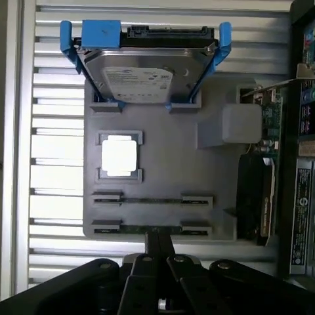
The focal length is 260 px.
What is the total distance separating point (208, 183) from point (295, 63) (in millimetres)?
179

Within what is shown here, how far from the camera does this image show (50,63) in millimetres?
332

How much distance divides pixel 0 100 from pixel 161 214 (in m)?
1.148

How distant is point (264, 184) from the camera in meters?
0.261

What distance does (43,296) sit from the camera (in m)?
0.076

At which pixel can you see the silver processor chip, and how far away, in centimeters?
[119, 157], 31.2 centimeters

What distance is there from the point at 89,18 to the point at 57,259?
12.67 inches

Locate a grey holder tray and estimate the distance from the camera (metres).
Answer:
(217, 165), 0.331 metres

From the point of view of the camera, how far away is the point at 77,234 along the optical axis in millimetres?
333

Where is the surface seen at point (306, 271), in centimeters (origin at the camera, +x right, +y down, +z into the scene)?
(18.2, 14.0, 32.6)

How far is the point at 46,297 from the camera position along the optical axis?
7.6cm

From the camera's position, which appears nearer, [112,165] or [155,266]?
[155,266]

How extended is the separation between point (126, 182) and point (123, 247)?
0.299ft

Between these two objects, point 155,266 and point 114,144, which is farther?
point 114,144

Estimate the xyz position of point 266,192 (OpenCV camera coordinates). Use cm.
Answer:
(10.6, 3.5, 26.0)

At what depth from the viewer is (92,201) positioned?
31.6 cm

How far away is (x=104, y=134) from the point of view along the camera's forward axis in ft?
1.036

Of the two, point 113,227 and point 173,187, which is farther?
point 173,187

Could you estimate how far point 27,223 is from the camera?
0.329 meters
